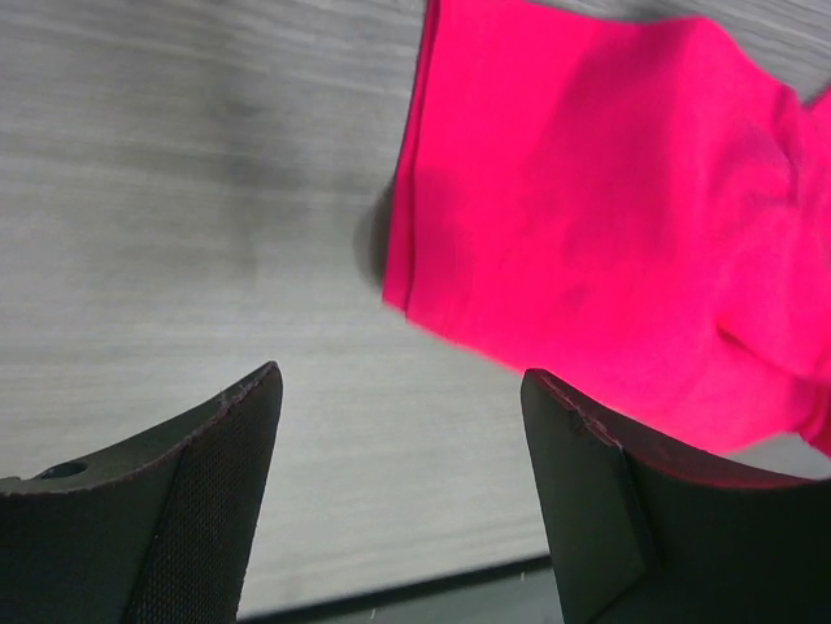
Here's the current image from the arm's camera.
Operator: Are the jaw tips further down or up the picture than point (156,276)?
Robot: down
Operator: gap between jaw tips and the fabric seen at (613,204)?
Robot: 11.6 centimetres
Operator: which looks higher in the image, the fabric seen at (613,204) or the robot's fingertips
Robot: the fabric seen at (613,204)
